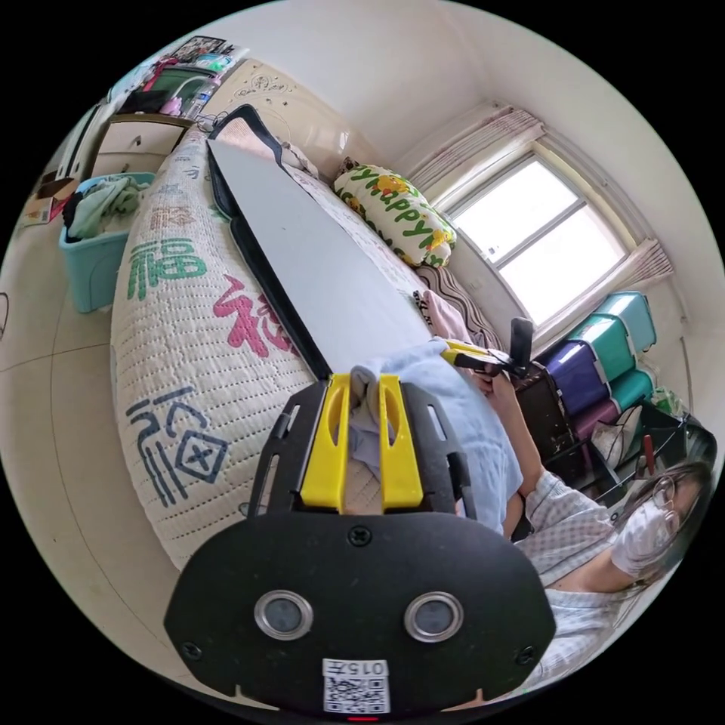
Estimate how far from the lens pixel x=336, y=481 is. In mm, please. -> Approx. 66 mm.
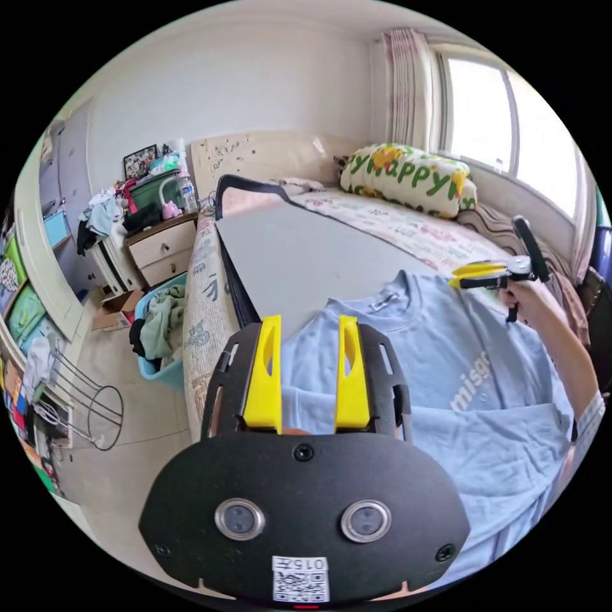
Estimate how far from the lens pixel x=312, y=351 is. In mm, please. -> Approx. 270 mm.
